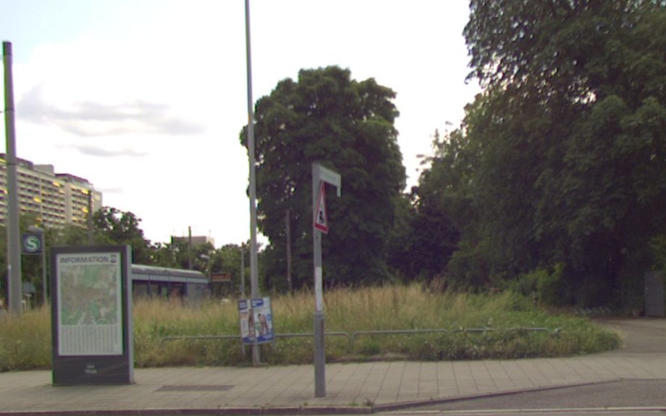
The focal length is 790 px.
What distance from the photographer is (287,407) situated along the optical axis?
11.0m

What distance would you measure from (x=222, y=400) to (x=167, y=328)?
10.2 metres

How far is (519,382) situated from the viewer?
1254 centimetres

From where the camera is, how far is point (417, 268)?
7616 centimetres

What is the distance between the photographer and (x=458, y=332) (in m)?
16.1

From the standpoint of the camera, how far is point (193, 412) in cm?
1087

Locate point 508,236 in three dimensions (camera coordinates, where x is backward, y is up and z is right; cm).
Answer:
(-3557, -125, 795)

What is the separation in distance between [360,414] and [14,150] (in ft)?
59.4

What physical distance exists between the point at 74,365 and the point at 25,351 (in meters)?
4.13

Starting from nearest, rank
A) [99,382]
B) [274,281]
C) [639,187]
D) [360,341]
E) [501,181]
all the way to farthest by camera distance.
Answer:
1. [99,382]
2. [360,341]
3. [639,187]
4. [501,181]
5. [274,281]

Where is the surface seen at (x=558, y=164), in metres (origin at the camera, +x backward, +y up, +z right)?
(-34.30, 1.81, 9.76)

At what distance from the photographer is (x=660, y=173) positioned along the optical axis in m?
28.8

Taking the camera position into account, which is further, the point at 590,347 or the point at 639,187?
the point at 639,187

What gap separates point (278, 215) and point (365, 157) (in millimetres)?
8621

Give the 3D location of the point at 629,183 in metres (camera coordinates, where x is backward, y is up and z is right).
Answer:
(-29.59, 0.90, 11.12)

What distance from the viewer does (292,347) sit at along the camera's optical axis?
16278 millimetres

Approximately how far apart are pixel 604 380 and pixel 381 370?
13.5ft

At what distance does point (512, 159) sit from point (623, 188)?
5.68m

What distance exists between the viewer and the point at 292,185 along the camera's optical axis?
62166mm

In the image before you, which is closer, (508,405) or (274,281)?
(508,405)

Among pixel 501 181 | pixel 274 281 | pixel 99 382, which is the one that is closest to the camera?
pixel 99 382

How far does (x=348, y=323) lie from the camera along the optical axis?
1800 cm

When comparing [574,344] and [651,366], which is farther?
[574,344]
